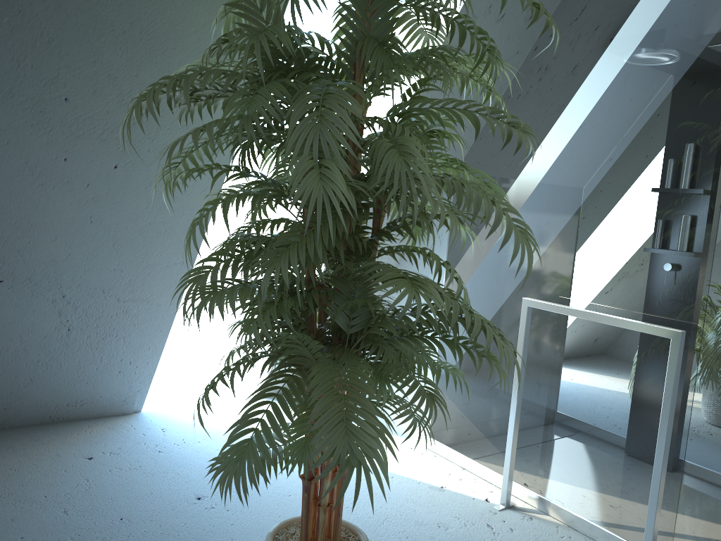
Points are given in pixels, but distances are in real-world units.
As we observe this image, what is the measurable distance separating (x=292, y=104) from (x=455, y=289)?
1754 mm

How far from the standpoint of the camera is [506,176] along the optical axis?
2.69 meters

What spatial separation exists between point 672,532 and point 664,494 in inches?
4.9

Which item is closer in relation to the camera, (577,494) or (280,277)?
(280,277)

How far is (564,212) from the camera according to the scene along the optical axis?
2.45 metres

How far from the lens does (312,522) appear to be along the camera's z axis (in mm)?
1711

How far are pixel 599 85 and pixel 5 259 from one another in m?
2.27

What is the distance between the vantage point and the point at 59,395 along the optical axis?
9.53ft

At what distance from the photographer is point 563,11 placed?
2460 millimetres

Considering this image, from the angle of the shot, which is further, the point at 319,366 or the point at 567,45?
the point at 567,45

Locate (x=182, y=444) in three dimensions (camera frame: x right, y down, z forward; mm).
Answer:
(-827, 808, 2895)

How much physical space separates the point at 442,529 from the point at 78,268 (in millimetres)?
1702

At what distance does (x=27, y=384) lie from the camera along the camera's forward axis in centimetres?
276

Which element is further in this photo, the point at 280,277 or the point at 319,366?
the point at 280,277

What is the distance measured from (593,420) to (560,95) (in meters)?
1.26

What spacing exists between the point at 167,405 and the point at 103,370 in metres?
0.57

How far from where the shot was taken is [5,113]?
188cm

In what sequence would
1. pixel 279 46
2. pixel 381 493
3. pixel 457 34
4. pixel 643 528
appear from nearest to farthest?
pixel 279 46 < pixel 643 528 < pixel 457 34 < pixel 381 493

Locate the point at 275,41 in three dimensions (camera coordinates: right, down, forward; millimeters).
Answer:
(-166, -447, 1221)

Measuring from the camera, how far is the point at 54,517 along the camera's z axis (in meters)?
2.19

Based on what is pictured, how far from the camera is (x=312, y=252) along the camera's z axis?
136 centimetres

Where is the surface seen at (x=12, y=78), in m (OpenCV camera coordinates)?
(-1.01, -0.56, 1.81)

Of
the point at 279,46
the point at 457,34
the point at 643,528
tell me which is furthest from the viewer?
the point at 457,34
